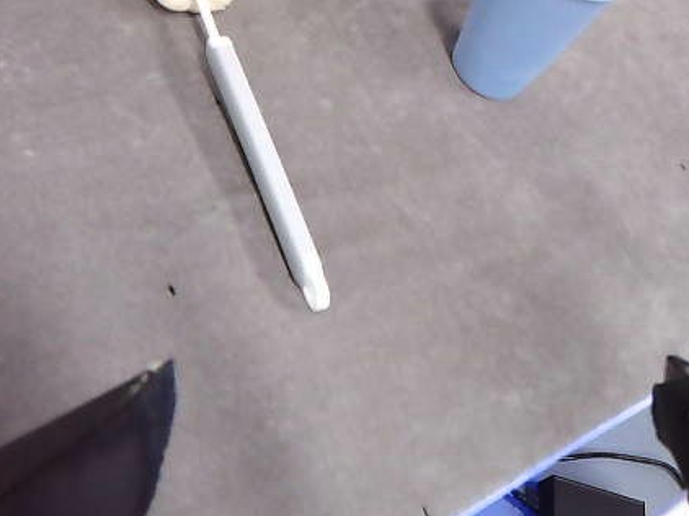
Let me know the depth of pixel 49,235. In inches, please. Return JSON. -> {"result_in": 14.1}
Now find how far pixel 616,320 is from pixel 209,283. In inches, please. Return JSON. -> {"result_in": 9.6}
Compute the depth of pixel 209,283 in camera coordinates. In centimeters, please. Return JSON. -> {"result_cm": 37.1}
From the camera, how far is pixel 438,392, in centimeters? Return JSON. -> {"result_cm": 38.1}
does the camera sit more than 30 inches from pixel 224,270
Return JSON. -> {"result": false}
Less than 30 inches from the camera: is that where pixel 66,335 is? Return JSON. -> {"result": true}
